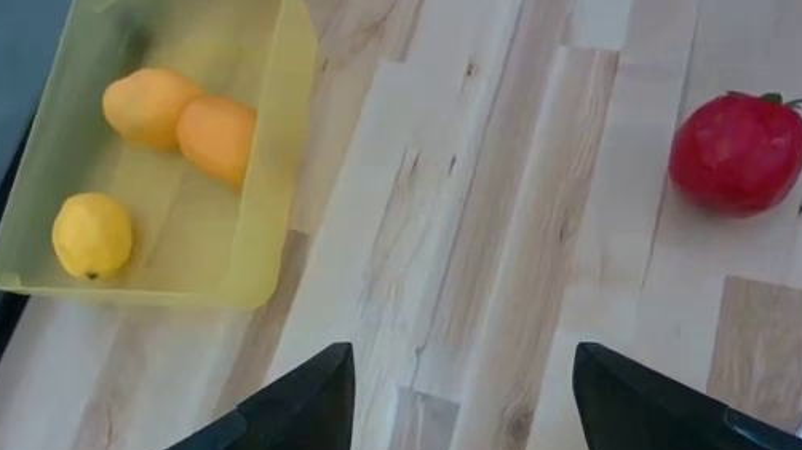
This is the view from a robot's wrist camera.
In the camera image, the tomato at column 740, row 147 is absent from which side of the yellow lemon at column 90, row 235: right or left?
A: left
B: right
A
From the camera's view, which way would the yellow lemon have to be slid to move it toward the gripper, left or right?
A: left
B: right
B
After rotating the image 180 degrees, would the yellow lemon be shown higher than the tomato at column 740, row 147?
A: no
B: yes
B
